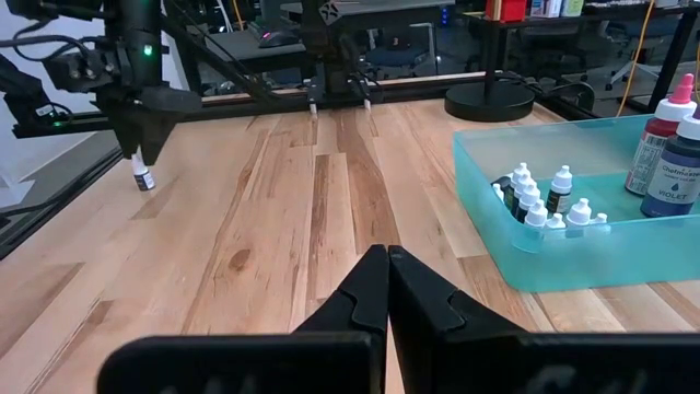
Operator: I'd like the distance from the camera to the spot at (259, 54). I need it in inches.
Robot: 41.2 in.
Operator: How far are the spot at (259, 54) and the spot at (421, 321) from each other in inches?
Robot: 43.9 in.
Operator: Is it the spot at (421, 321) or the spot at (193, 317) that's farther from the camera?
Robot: The spot at (193, 317).
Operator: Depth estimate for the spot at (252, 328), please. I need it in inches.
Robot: 10.4 in.
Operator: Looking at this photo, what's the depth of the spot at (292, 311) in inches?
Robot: 10.9 in.
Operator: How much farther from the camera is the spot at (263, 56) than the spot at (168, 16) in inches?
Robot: 14.7 in.
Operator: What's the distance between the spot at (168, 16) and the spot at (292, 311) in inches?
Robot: 25.7 in.
